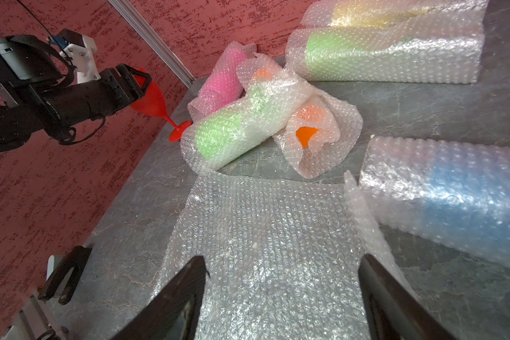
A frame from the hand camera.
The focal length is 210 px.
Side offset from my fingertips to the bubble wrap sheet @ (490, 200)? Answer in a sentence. The horizontal offset in the image from the tool tip to the bubble wrap sheet @ (490, 200) is 16.1 cm to the right.
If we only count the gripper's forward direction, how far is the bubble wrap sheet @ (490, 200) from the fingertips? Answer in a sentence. Moving straight along its axis, the tool tip reaches the level of the bubble wrap sheet @ (490, 200) after 6.4 cm.
